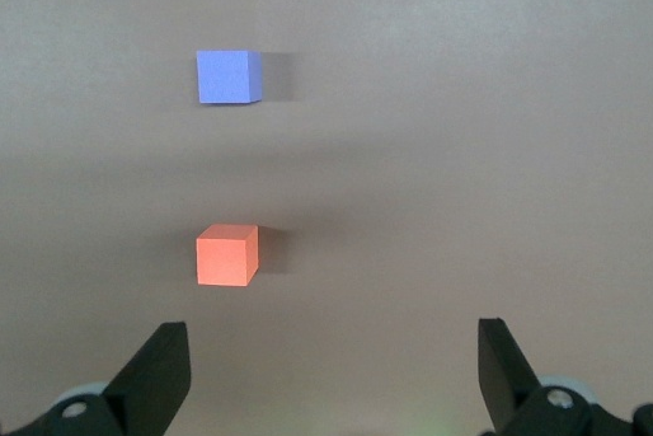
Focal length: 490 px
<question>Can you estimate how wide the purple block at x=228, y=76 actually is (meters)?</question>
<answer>0.079</answer>
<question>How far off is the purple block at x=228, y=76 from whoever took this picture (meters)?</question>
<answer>0.568</answer>
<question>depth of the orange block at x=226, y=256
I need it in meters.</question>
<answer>0.607</answer>
